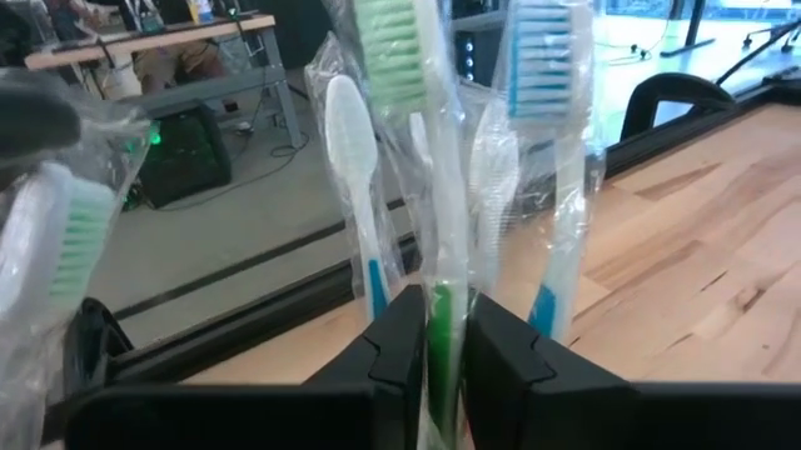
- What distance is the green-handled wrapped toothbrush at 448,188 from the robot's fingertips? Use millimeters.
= 40
